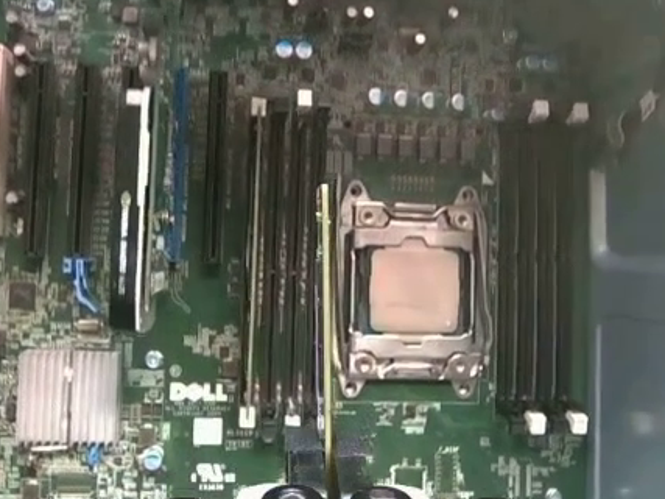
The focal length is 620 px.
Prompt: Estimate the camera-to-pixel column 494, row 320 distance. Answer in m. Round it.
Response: Close to 0.31 meters.

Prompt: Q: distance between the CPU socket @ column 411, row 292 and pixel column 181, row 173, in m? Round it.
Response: 0.12 meters or so.

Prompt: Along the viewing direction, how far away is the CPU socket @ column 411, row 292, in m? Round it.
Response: Around 0.30 meters.

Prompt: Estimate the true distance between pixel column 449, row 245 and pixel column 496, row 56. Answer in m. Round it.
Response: 0.10 meters or so.

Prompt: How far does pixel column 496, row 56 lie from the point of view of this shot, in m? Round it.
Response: It's 0.31 meters away.

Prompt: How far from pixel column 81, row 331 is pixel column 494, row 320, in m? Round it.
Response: It's about 0.20 meters.

